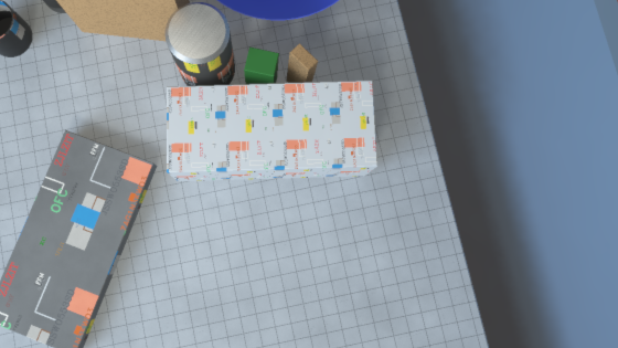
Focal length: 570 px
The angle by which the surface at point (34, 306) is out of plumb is 90 degrees.
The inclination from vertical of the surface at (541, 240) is 0 degrees.
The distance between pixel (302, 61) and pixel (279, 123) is 6.9 cm.
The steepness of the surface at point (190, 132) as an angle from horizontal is 0 degrees.
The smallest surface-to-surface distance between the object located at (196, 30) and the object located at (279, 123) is 1.0 cm.
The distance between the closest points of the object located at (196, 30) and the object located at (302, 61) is 6.3 cm.
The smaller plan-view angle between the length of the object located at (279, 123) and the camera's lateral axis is 2 degrees.
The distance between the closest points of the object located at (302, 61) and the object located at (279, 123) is 0.6 cm.
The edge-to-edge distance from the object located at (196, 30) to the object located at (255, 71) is 1.9 cm.
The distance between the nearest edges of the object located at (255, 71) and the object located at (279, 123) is 0.5 cm.
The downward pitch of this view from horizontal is 81 degrees.
